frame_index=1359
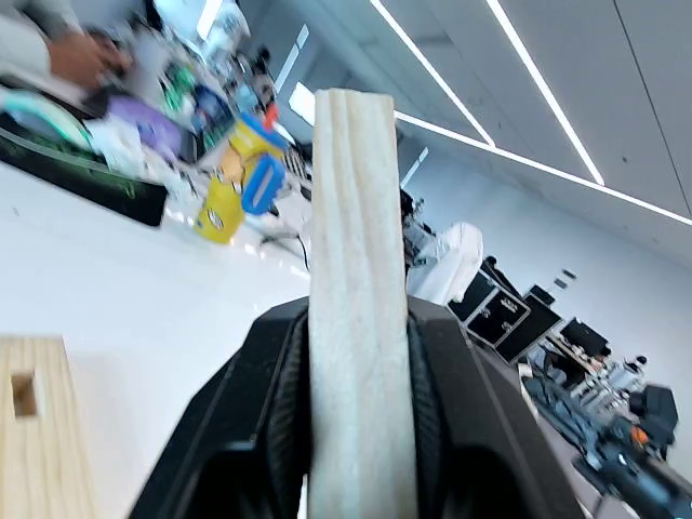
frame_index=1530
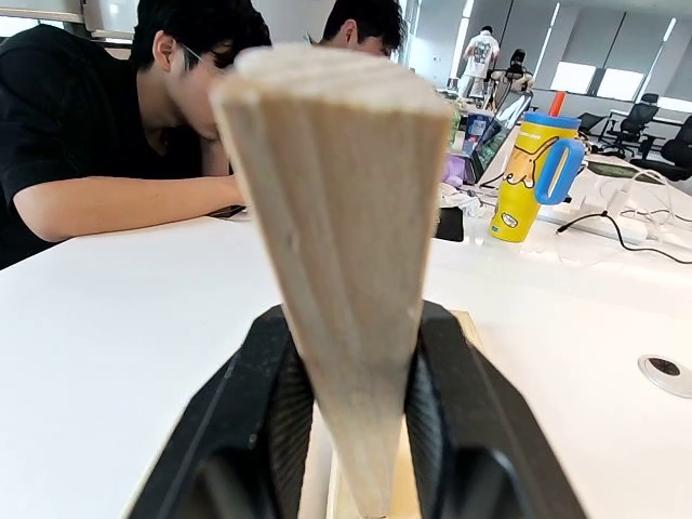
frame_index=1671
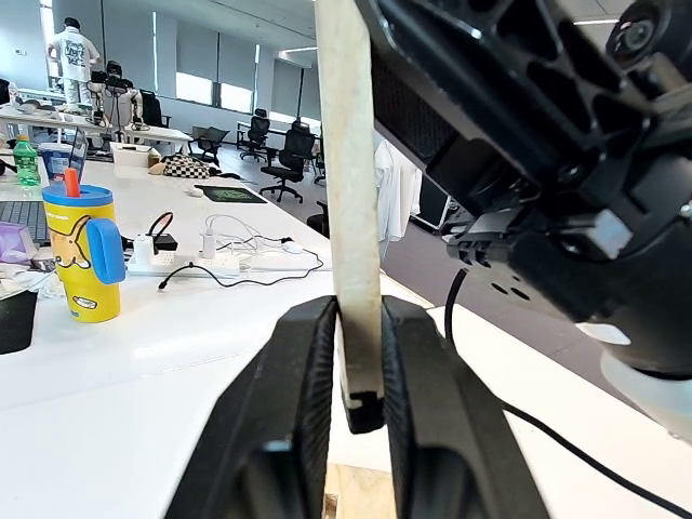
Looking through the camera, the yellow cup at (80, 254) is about 48.2 centimeters away.
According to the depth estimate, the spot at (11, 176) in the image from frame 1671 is 109.0 centimeters from the camera.
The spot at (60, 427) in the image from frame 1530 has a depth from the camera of 22.7 centimeters.
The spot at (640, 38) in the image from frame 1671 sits 10.1 centimeters from the camera.
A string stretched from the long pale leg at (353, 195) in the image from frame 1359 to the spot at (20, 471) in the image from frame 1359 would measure 23.4 centimeters.
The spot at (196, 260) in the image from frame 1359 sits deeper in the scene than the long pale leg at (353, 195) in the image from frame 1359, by 42.8 centimeters.
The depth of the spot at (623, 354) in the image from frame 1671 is 10.3 centimeters.
